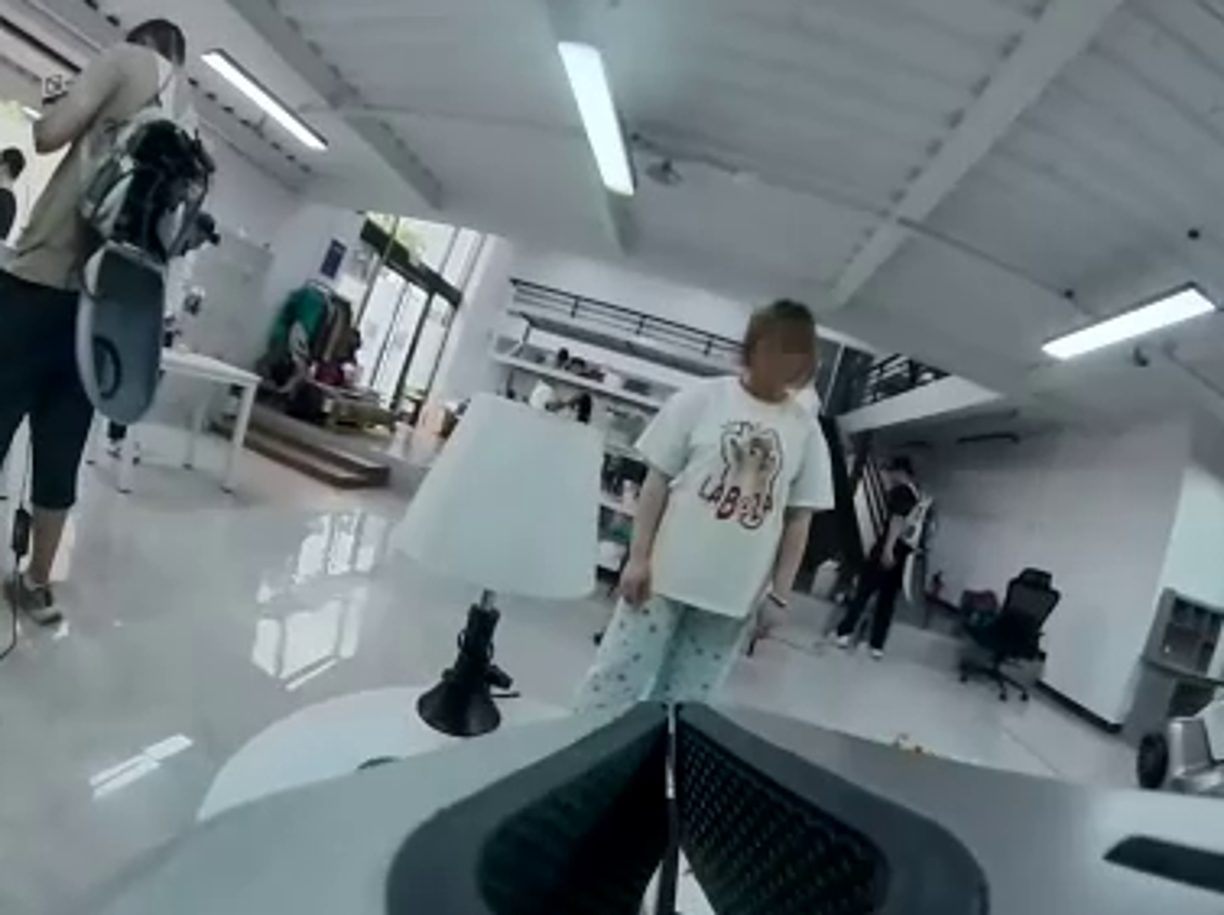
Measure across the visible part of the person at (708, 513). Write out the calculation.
Physical size ≈ 47.9 cm
Opposite edges: (640, 496), (807, 538)
Size in the image = sqrt((807 - 640)^2 + (538 - 496)^2) = 172 px
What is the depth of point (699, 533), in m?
1.23
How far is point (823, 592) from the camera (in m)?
4.26
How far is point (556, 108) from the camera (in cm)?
256.3
